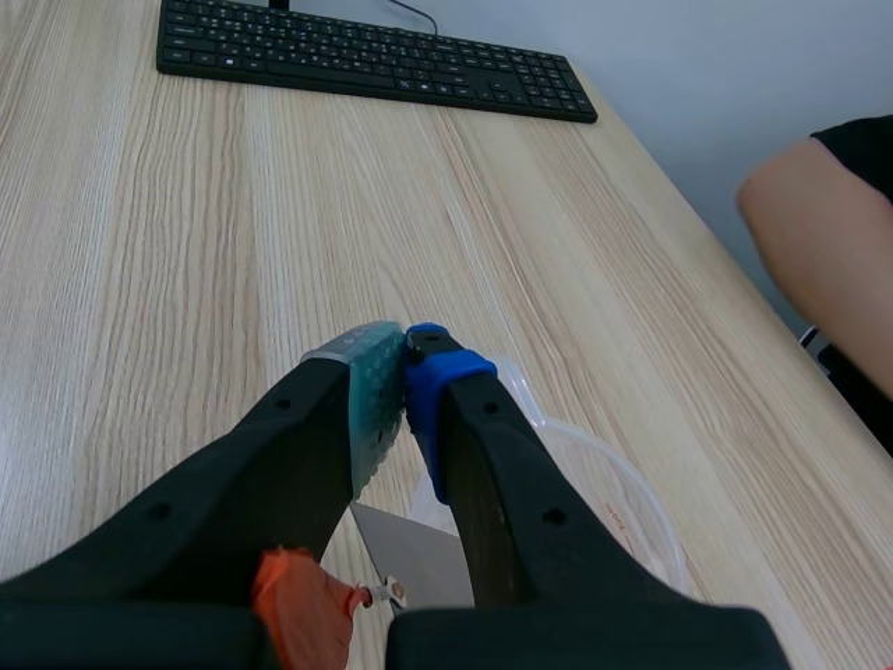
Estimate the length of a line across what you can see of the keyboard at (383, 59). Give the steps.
Actual size ≈ 40.9 cm
Endpoints: (157, 32), (580, 83)
Apparent size = √((580 − 157)² + (83 − 32)²) = 426 px
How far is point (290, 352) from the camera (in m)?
0.30
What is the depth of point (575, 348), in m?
0.36
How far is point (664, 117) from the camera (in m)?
0.66
